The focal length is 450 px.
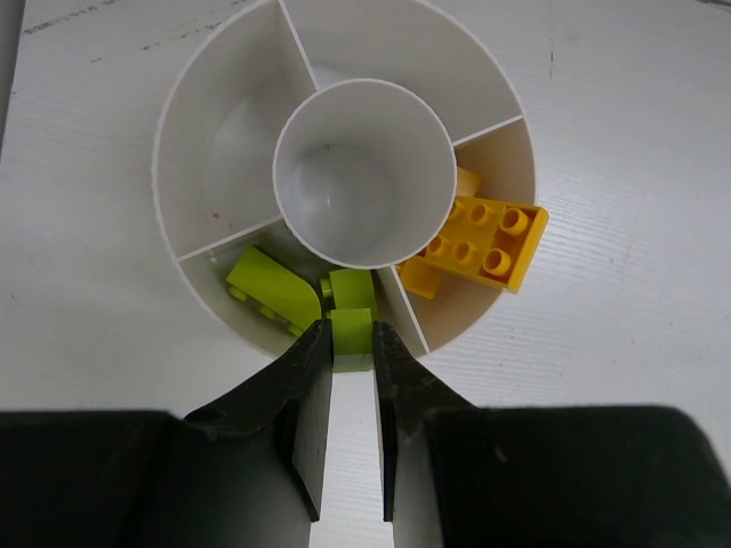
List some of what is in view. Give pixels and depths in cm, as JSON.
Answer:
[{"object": "round white sectioned plastic bowl", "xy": [217, 126], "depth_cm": 21.9}, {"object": "curved lime-green brick", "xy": [268, 290], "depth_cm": 20.4}, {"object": "small lime-green plastic brick", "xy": [352, 340], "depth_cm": 14.5}, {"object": "flat yellow studded brick", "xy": [480, 243], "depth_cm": 17.3}]

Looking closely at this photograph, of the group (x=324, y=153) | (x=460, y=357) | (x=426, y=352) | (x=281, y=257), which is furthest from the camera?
(x=460, y=357)

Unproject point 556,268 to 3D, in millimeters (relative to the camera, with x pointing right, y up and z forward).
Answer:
(122, 7, 289)

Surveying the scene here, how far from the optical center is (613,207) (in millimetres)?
292

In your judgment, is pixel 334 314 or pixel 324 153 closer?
pixel 334 314

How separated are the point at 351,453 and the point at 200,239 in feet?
0.532

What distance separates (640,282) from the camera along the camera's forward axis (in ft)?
0.982

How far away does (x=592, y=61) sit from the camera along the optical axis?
11.09 inches

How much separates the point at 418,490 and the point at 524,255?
0.133 metres

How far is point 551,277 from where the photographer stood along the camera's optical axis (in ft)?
0.947

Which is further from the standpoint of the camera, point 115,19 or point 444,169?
point 115,19

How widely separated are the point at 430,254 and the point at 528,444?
164 millimetres

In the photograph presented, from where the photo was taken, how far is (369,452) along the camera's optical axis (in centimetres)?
27.9

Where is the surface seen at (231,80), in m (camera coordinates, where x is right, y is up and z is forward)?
(-0.060, 0.087, 0.194)

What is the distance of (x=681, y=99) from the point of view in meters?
0.294

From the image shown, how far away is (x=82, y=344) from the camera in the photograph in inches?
9.72

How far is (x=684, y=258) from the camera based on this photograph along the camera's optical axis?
303 mm

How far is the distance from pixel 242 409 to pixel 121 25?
25.3cm
